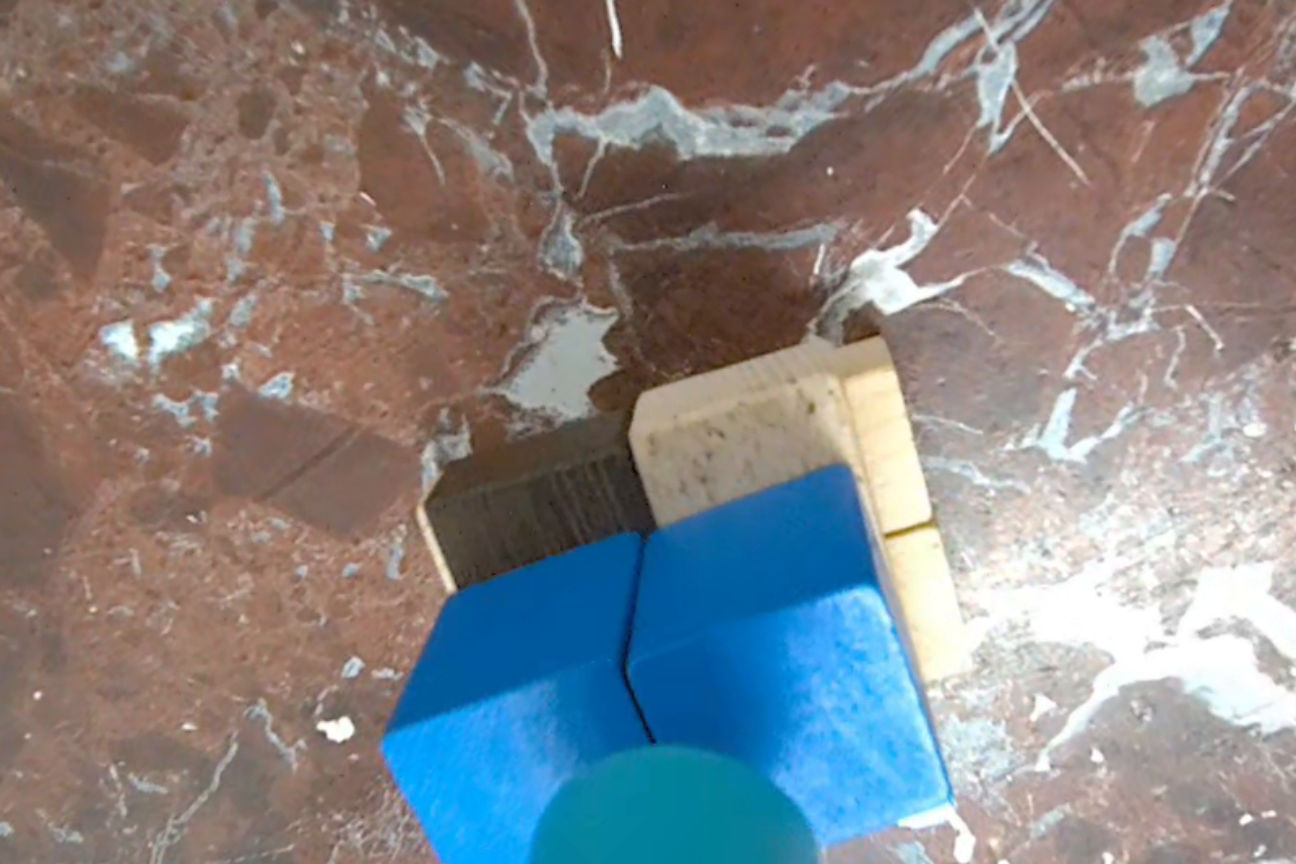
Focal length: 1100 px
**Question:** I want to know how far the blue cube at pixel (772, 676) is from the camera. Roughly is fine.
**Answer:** 122mm.

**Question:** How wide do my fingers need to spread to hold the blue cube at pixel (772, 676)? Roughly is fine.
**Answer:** 30mm.

